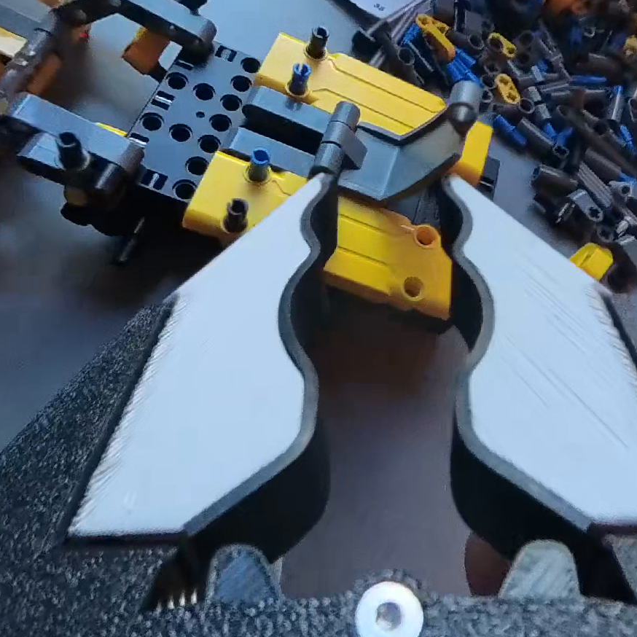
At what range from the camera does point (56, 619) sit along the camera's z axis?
0.063 m

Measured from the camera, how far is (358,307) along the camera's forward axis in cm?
18.4

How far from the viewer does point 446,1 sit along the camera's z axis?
22.2 cm

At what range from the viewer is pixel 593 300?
0.298 ft

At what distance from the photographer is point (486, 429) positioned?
7.4cm

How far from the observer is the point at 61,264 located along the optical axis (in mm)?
173

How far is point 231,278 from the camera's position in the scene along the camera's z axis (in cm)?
10.2

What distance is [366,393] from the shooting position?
0.176 meters

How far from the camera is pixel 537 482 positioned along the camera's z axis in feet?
0.222
